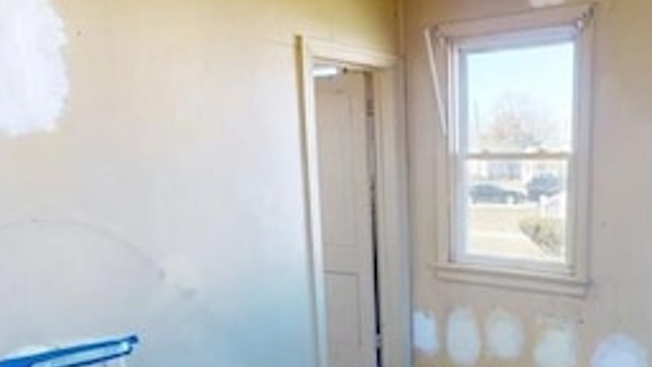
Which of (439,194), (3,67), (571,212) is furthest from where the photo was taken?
(439,194)

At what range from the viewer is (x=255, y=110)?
3.34 metres

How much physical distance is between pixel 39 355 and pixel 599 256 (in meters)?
2.46

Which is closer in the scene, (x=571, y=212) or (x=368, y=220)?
(x=571, y=212)

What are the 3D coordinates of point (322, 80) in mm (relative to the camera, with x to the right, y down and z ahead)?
(42, -630, 4317)

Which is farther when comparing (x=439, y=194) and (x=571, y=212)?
(x=439, y=194)

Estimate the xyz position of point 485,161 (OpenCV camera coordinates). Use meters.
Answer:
(0.94, -0.13, 3.66)

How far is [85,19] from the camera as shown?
286cm

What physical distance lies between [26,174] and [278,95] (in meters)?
1.15

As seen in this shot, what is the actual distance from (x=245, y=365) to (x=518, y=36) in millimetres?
2214

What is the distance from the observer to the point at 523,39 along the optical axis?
3.41 meters

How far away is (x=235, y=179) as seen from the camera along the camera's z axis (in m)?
3.28

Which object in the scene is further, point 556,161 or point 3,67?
point 556,161

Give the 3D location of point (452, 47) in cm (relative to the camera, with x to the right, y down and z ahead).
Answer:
(76, -78, 374)

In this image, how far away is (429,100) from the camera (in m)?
3.88

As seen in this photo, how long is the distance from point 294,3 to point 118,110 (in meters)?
1.06

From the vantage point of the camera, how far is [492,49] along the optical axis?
3607 mm

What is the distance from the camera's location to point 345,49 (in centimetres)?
370

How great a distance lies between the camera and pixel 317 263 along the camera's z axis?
11.7 ft

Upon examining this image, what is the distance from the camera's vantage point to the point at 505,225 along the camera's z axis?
360 cm

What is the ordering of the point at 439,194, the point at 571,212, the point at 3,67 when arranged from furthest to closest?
1. the point at 439,194
2. the point at 571,212
3. the point at 3,67

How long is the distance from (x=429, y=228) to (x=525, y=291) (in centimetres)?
77

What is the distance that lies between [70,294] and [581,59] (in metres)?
2.48
